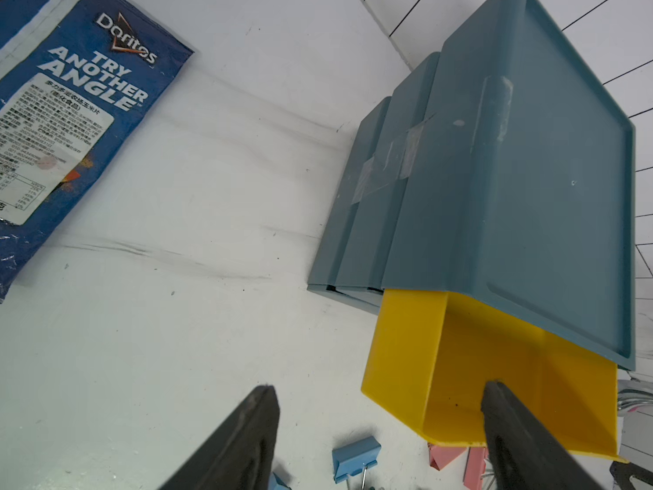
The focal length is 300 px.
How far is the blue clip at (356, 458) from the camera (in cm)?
31.8
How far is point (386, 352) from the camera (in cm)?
17.3
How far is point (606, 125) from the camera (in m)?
0.246
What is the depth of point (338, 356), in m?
0.335
